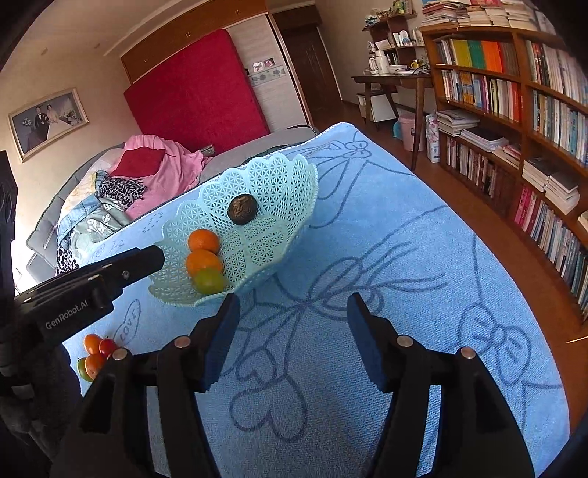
So which is further, the spot at pixel (368, 100) or the spot at pixel (164, 405)?

The spot at pixel (368, 100).

Along the viewing direction, how far away is the spot at pixel (115, 135)? No need to be exact. Spell it out.

Seven feet.

Can you see whether the spot at pixel (266, 88) or the spot at pixel (394, 211) is farther from the camera?

The spot at pixel (266, 88).

